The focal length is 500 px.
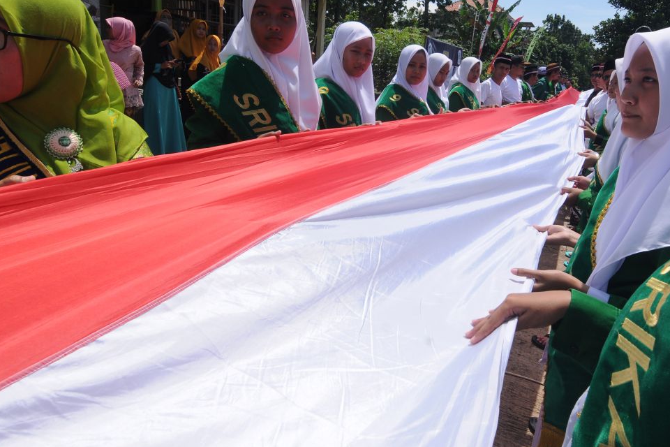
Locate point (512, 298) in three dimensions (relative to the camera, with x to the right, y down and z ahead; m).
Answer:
(0.42, 0.18, 1.21)

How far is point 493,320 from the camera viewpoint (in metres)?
1.20

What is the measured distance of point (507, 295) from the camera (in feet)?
4.46

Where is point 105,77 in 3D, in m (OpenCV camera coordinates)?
(-0.77, -0.49, 1.65)

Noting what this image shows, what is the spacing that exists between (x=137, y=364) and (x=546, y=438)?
4.34 feet

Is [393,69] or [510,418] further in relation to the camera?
[393,69]

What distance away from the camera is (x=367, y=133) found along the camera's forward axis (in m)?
2.56

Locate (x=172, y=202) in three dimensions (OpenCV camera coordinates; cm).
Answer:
(-47, -6, 141)

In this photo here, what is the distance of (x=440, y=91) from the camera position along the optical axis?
257 inches

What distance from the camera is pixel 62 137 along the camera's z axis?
1.49 metres

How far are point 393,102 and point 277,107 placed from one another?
8.01 ft

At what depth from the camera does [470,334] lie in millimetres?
1207

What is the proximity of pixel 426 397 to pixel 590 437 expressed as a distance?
1.05ft

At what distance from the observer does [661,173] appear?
1397 mm

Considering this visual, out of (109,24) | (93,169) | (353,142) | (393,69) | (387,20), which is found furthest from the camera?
(387,20)

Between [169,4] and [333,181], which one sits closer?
[333,181]

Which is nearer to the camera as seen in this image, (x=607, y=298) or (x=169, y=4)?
(x=607, y=298)

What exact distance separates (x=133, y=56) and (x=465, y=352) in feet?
15.7

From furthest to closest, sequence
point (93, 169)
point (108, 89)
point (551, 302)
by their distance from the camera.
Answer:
1. point (108, 89)
2. point (93, 169)
3. point (551, 302)

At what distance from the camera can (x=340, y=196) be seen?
5.75 feet

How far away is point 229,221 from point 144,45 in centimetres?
453

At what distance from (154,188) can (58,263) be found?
19.0 inches

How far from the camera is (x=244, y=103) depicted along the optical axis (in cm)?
245
